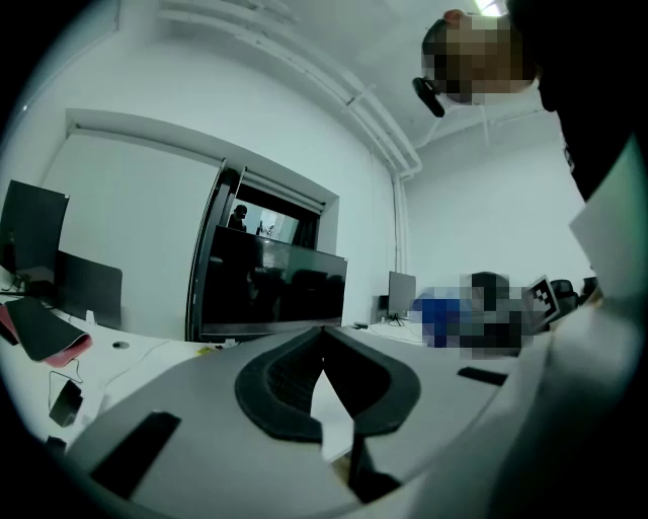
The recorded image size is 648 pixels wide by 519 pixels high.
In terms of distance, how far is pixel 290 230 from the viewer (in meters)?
1.340

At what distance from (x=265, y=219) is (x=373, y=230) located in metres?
1.012

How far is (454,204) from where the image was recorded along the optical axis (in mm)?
1562

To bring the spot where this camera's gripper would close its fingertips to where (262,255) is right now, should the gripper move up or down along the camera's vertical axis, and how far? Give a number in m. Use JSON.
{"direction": "up", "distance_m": 0.048}

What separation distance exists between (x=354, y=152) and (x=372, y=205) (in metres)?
0.610

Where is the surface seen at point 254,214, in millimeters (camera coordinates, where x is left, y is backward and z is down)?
(529, -1117, -314)

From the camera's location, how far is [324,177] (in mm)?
1098

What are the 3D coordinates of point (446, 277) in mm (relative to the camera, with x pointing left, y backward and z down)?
(-1490, -1535, 274)

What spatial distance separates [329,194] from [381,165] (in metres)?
1.248

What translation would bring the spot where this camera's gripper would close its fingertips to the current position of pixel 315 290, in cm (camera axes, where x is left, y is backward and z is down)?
(3.8, -54.7, 10.4)

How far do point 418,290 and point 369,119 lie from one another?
6.870ft

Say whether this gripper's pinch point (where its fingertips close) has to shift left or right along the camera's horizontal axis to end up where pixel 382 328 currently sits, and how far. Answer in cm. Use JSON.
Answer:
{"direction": "right", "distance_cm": 46.2}

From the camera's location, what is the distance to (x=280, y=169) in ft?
2.972

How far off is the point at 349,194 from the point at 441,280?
4.937 ft

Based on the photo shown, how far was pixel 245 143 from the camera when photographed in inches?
28.27

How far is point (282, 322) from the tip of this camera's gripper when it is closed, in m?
0.514

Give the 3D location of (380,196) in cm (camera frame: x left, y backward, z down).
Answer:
(-68.1, -167.0, -68.8)

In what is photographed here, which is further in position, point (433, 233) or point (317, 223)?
point (433, 233)

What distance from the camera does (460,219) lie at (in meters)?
1.491

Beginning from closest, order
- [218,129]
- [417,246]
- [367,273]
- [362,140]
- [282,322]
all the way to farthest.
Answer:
1. [282,322]
2. [218,129]
3. [367,273]
4. [362,140]
5. [417,246]

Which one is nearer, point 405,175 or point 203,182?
point 203,182

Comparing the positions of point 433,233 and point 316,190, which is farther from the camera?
point 433,233

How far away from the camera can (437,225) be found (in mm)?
1702

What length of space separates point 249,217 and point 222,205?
0.265 meters

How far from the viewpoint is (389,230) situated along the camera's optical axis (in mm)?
1725

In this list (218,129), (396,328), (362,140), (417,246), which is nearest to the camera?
(218,129)

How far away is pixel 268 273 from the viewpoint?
1.739 feet
